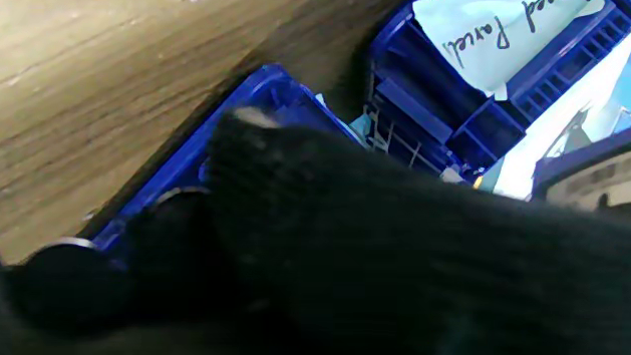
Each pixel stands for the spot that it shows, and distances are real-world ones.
The distance of the spot at <422, 131> from the spot at <182, 66> is about 8.3 in.
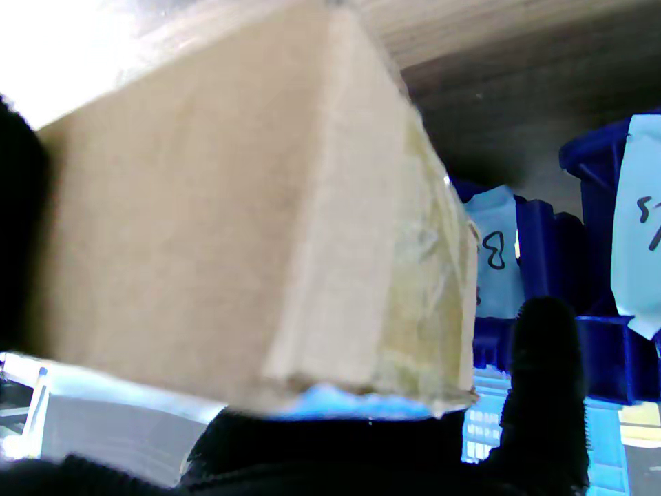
The distance of the spot at <507, 195> from the spot at <13, 31> is about 12.0 in.
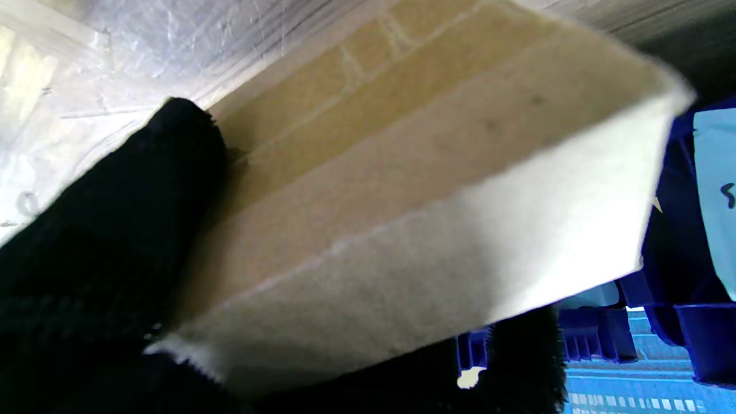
The distance of the spot at <718, 200> from the spot at <21, 160> is about 16.6 in.
